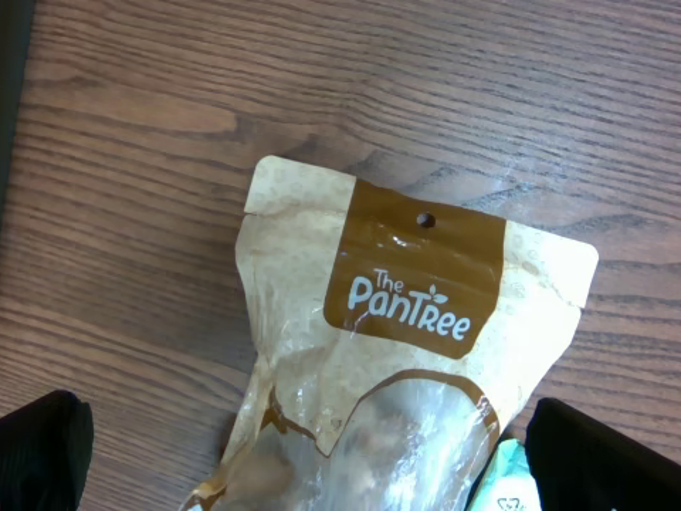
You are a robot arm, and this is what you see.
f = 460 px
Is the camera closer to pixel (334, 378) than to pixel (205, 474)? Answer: Yes
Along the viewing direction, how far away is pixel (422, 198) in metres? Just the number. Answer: 0.212
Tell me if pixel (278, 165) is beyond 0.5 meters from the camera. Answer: No
